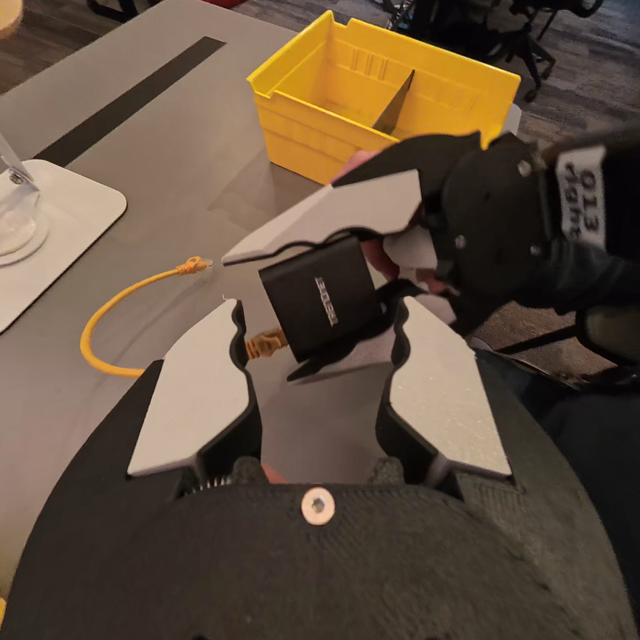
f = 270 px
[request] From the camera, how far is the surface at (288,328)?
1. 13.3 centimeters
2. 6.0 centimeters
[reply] 1. 13.3 centimeters
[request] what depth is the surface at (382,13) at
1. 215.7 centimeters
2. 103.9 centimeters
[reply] 1. 215.7 centimeters
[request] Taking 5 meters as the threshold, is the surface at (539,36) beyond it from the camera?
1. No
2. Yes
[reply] 1. No
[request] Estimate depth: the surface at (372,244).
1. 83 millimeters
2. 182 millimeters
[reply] 2. 182 millimeters
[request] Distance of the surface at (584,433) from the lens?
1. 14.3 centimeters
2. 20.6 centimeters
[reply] 2. 20.6 centimeters
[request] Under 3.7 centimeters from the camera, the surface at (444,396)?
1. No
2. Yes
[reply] 1. No
